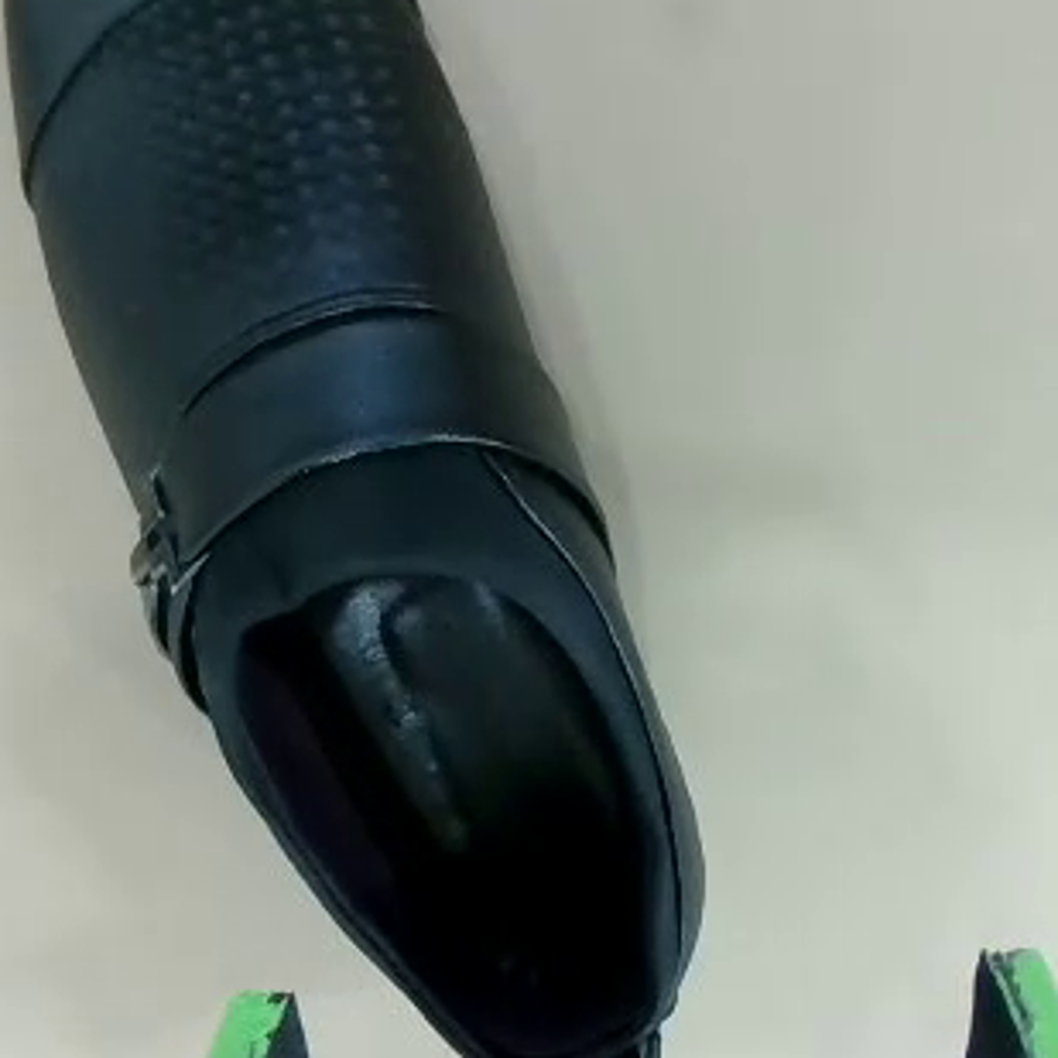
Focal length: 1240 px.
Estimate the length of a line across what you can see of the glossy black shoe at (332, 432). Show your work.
Physical size ≈ 7.0 cm
Endpoints: (135, 502), (539, 360)
Size in the image = √((539 - 135)² + (502 - 360)²) = 428 px
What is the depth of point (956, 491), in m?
0.276
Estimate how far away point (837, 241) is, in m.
0.257
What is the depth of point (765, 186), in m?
0.252
